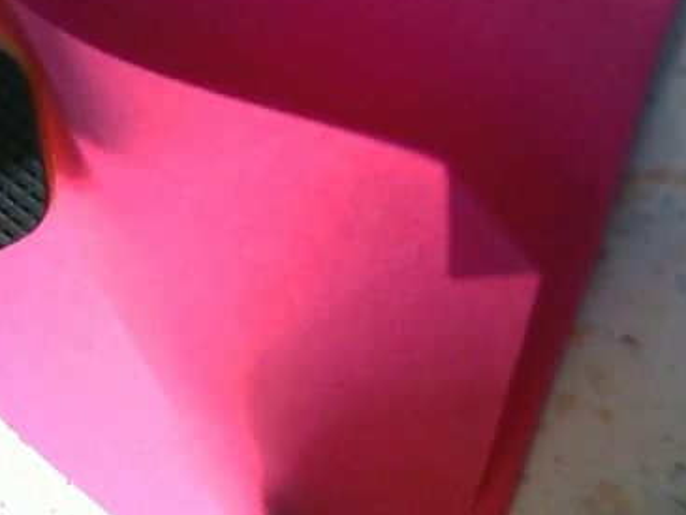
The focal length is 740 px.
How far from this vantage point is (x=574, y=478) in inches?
2.52

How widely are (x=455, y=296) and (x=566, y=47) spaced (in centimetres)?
2.2

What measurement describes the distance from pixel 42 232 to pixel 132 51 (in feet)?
0.122

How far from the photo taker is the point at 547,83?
0.053m

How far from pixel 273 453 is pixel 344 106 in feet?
0.141

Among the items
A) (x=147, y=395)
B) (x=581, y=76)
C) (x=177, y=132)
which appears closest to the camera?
(x=581, y=76)

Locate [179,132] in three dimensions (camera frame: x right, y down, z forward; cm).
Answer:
(-1.7, -1.3, 7.6)

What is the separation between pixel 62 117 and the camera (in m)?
0.087

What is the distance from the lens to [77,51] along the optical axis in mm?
80

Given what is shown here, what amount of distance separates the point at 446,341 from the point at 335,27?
0.093ft

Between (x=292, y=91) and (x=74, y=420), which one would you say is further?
(x=74, y=420)

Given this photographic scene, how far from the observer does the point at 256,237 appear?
75 mm

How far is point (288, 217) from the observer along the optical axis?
7.2 centimetres

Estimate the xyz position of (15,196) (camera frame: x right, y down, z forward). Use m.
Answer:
(-0.028, -0.005, 0.061)

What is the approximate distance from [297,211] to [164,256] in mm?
23

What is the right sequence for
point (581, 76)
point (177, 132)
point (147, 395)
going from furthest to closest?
1. point (147, 395)
2. point (177, 132)
3. point (581, 76)

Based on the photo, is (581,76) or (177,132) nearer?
(581,76)

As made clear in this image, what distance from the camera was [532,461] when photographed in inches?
2.59

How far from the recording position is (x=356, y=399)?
0.074 metres

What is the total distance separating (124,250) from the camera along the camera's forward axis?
3.54 inches

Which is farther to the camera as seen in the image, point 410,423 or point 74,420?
point 74,420

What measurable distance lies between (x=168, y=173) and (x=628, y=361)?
4.9 cm

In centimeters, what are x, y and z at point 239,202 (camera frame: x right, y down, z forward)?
(-1.1, -0.6, 7.5)
